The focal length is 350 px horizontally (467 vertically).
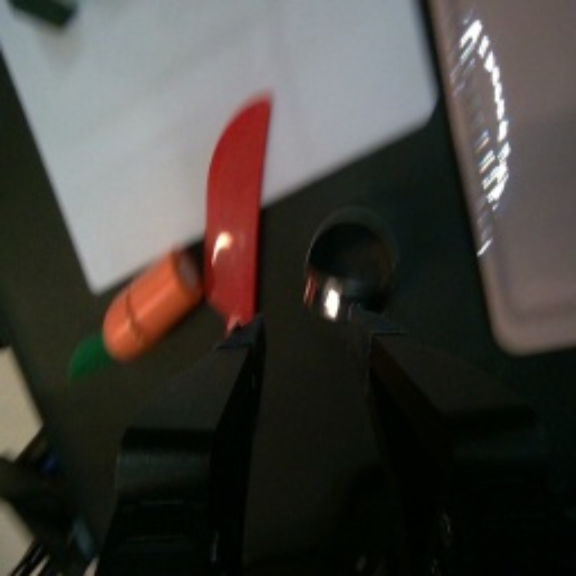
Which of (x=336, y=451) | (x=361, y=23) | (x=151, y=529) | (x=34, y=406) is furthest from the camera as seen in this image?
(x=34, y=406)

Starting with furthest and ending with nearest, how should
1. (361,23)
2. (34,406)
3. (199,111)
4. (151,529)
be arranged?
(34,406) > (199,111) > (361,23) > (151,529)

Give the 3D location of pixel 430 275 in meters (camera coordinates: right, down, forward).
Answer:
(0.091, -0.006, 0.226)

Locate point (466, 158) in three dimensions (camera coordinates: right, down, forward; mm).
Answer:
(104, -57, 205)

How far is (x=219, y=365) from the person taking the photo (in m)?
0.101

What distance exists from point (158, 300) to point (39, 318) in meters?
0.143

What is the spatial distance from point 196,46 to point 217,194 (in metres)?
0.072

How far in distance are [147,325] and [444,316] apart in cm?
20.5

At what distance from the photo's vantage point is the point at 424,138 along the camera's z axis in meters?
0.211

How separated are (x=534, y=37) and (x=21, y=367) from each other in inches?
17.06

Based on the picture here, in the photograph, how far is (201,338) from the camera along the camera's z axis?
274 millimetres

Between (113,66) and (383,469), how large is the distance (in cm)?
29.2

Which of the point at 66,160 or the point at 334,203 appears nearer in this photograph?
the point at 334,203

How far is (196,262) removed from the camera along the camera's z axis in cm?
26.0

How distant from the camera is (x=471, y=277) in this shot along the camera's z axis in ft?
0.725

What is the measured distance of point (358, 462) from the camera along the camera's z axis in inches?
10.49

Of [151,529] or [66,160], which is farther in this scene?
[66,160]

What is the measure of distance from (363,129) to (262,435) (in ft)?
0.610

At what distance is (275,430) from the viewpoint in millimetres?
277

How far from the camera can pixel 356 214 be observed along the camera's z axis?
7.92 inches

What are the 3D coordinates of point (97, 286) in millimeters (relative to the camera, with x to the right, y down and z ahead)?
(-157, -1, 285)

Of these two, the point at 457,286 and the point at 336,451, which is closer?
the point at 457,286

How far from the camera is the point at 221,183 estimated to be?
0.793 ft
